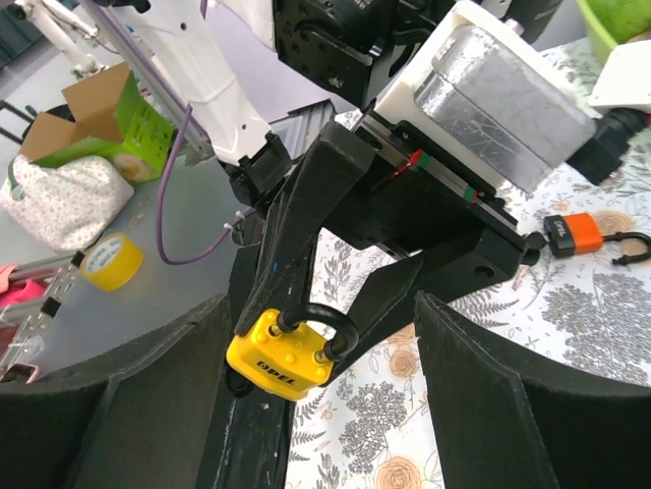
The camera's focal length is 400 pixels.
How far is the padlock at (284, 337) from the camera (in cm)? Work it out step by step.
Real size: about 4.4 cm
Edge pixels: (259, 317), (329, 374)
Size in the image = sqrt((329 - 259)^2 + (374 - 317)^2) = 90 px
Depth = focal length * real size / size in the image = 400 * 4.4 / 90 = 19.6 cm
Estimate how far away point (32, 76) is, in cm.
230.3
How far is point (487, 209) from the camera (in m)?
0.163
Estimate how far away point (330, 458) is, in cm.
36.9
